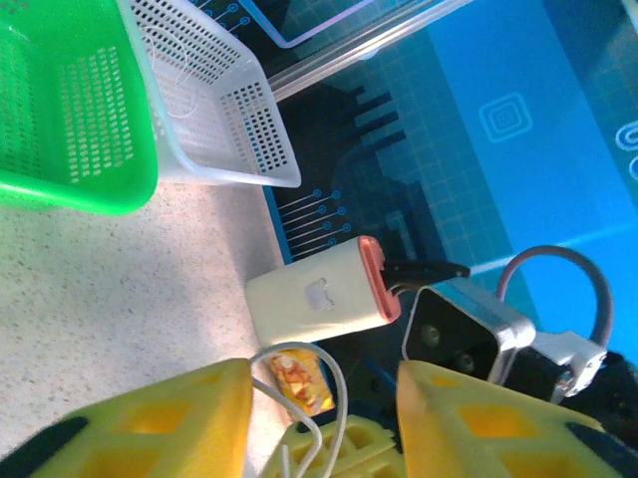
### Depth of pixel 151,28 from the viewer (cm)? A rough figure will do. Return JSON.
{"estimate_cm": 52}

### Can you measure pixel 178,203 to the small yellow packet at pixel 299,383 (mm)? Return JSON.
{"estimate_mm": 318}

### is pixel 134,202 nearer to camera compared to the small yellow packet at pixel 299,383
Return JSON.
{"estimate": true}

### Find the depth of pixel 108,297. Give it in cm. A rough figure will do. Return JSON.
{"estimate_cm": 38}

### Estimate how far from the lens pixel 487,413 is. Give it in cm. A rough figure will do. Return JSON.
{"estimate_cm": 7}

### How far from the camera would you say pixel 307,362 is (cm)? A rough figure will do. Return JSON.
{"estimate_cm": 62}

